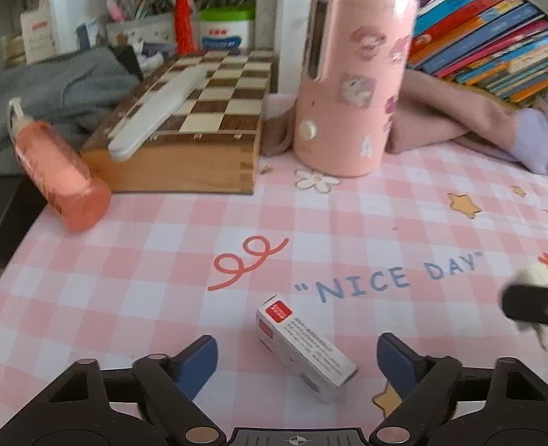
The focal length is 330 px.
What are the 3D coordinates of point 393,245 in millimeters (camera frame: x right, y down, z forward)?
(87, 15, 227)

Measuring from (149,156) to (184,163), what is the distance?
0.092 ft

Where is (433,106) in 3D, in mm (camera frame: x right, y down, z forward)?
(181, -141, 330)

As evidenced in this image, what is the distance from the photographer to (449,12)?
35.4cm

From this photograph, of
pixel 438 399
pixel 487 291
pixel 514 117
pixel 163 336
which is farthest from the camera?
pixel 514 117

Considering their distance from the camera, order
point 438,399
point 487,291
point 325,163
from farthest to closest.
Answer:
point 325,163 > point 487,291 > point 438,399

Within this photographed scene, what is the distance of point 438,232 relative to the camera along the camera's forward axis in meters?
0.239

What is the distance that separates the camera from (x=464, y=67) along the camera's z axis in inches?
16.07

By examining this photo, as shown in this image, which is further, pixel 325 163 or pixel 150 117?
pixel 325 163

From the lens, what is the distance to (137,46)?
1.558 feet

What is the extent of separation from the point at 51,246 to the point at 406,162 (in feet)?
1.095

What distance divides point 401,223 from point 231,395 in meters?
0.179

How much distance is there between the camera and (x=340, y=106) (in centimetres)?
23.7

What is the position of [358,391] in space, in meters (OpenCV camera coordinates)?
(0.044, 0.088, 0.152)

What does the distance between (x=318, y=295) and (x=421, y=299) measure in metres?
0.069

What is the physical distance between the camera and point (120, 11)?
0.458 m

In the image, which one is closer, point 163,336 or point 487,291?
point 163,336

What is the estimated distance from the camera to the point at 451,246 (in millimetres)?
229

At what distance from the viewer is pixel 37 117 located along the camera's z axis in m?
0.248

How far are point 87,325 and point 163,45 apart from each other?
502mm

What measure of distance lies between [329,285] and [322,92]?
0.145 metres

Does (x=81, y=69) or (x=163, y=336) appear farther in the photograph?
(x=81, y=69)

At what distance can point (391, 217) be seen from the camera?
249 millimetres
